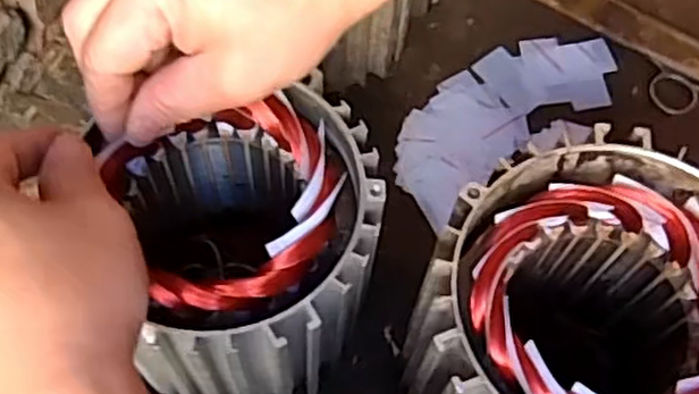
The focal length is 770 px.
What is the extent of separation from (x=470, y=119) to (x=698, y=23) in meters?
0.175

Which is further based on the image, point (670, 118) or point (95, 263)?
point (670, 118)

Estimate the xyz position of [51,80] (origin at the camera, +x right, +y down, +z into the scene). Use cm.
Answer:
(-19.7, -7.7, 51.0)

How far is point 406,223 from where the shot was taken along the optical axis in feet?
1.575

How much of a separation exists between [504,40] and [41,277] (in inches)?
15.70

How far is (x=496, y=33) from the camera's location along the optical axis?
0.539m

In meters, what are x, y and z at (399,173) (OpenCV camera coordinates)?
(0.032, -0.015, 0.494)

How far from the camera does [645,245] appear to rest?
1.136 feet

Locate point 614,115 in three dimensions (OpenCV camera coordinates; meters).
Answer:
(0.172, -0.052, 0.515)

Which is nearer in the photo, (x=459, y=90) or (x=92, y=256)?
(x=92, y=256)

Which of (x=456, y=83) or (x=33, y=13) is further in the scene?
(x=33, y=13)

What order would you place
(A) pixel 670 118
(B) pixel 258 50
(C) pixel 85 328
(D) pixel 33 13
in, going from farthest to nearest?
(D) pixel 33 13, (A) pixel 670 118, (B) pixel 258 50, (C) pixel 85 328

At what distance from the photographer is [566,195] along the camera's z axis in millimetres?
327

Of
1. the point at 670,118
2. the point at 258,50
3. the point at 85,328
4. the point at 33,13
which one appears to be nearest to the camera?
the point at 85,328

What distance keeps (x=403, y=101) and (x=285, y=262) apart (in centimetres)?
22.4

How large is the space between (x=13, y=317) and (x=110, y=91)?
123 millimetres

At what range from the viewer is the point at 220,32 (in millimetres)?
289

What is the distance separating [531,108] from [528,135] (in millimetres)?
23

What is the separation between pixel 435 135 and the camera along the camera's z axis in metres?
0.504

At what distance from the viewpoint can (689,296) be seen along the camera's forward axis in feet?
1.094

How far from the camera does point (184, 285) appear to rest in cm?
31.3

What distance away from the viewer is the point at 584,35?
53.9 cm

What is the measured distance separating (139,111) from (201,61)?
4.1cm
